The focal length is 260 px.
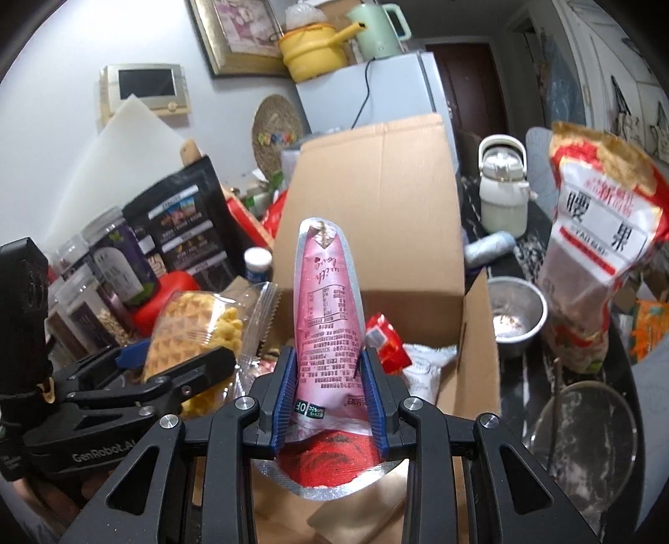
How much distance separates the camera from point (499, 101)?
217.2 cm

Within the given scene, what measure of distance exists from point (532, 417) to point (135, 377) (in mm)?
393

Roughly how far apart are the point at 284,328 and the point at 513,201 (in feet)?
1.408

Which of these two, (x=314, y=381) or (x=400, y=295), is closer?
(x=314, y=381)

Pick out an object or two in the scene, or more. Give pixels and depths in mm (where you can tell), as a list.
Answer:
- large red-and-white bag (602, 234)
- steel bowl (517, 309): 254 mm
- tall pink snack pouch (328, 318): 120 mm
- white kettle (502, 183): 341 mm
- cardboard box (376, 201): 282 mm
- white packet (426, 368): 216 mm

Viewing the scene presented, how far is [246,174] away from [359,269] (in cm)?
58.5

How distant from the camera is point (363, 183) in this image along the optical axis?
11.72 inches

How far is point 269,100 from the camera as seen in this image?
1.525 feet

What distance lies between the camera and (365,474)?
0.078 metres

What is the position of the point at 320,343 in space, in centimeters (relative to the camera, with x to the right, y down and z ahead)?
(-0.4, 2.6, 11.5)

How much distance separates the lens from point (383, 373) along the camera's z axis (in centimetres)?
9.2

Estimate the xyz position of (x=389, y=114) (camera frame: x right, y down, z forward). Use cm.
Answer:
(20.6, -58.1, 72.0)

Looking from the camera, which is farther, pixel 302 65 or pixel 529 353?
pixel 302 65

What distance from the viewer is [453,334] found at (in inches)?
9.63

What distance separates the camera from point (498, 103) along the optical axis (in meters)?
2.198

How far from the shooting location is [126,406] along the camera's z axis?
0.076m

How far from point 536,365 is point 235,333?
0.980ft

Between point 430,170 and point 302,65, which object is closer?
point 430,170
